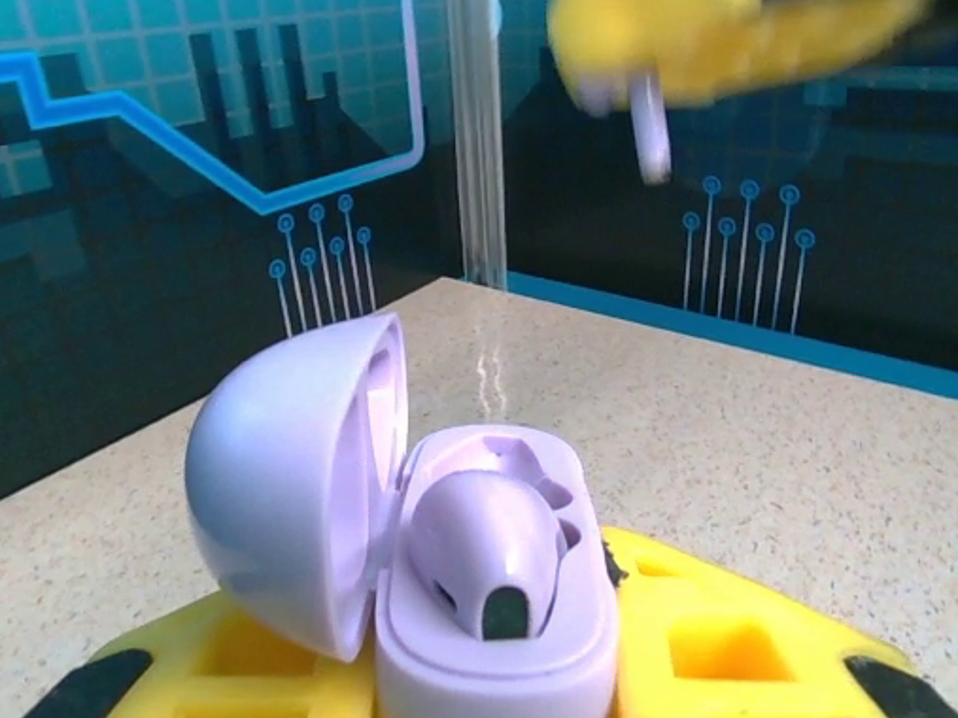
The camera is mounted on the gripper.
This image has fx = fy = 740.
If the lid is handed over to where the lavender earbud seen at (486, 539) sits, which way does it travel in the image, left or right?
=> right
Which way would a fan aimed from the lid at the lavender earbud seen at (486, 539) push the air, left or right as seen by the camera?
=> right
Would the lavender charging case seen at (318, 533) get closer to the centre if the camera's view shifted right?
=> no
